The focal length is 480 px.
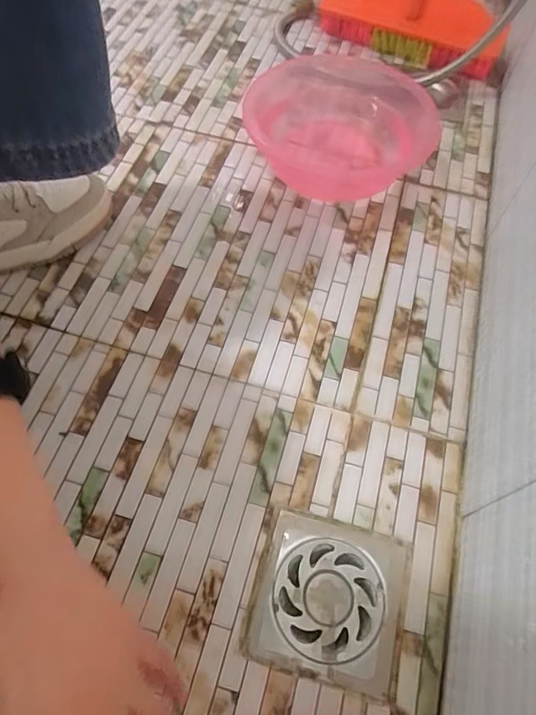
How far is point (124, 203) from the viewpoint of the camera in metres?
0.523

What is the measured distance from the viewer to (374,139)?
0.545 meters

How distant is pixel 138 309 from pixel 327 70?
422mm

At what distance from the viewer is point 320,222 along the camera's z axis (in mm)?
515

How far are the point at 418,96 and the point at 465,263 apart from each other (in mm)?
208

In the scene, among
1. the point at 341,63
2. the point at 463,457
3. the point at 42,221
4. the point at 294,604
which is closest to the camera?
the point at 294,604

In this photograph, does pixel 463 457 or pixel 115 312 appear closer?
pixel 463 457

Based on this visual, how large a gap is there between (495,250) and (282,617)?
0.394 m

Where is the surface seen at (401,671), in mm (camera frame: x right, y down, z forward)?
(90, 212, 323)

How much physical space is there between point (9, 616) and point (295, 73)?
2.050 ft

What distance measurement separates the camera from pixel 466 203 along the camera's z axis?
535mm

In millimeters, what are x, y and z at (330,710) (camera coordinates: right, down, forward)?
(40, 228, 310)

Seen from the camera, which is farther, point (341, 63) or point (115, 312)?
point (341, 63)

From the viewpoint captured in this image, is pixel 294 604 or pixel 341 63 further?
pixel 341 63

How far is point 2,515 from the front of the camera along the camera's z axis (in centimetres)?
21.2

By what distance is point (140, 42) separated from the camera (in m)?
0.690

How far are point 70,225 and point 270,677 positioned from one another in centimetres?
41.1

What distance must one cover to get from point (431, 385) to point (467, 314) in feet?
0.306

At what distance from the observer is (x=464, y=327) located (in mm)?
459

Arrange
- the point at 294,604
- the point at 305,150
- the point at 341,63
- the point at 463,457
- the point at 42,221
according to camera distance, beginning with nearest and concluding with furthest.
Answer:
the point at 294,604, the point at 463,457, the point at 42,221, the point at 305,150, the point at 341,63

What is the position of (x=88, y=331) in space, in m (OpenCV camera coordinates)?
(-0.163, -0.024, 0.437)

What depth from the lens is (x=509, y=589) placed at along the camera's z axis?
270 millimetres

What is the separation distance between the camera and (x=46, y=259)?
1.538 ft
